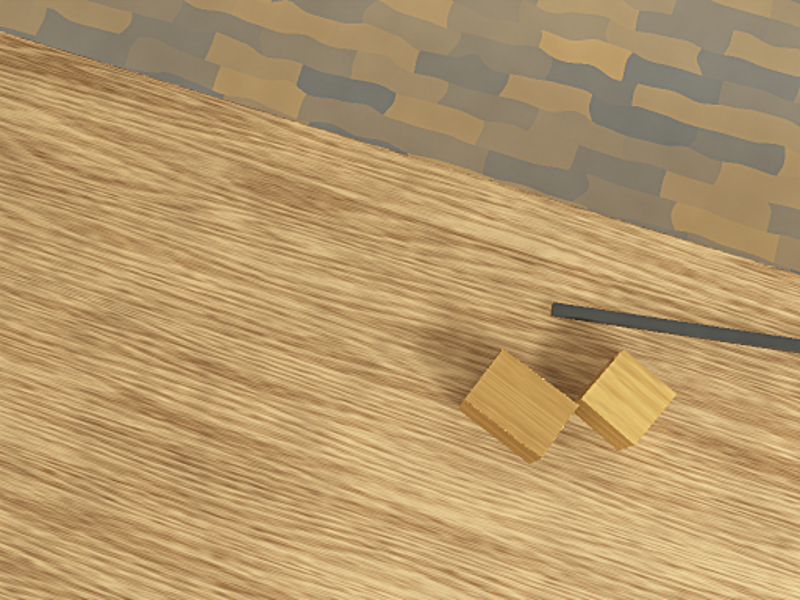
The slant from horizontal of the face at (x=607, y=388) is 1°.
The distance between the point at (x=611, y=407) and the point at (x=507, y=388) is 8.6 centimeters.
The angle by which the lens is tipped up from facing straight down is 15°.
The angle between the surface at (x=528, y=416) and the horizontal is 0°.
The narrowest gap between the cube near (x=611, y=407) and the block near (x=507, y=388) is 0.7 centimeters.
